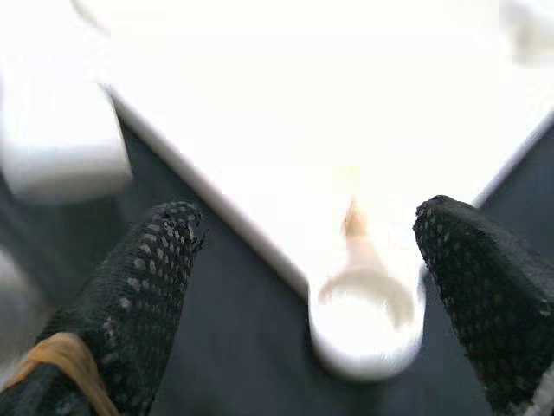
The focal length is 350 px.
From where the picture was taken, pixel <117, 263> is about 68 mm away.
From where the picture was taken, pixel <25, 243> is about 194 mm away.
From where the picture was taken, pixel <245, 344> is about 150 mm away.
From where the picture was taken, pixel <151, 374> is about 64 mm away.
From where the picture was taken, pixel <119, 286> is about 62 mm away.
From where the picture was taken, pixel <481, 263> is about 71 mm away.
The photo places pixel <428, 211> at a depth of 92 mm.
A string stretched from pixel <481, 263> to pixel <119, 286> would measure 70 mm.
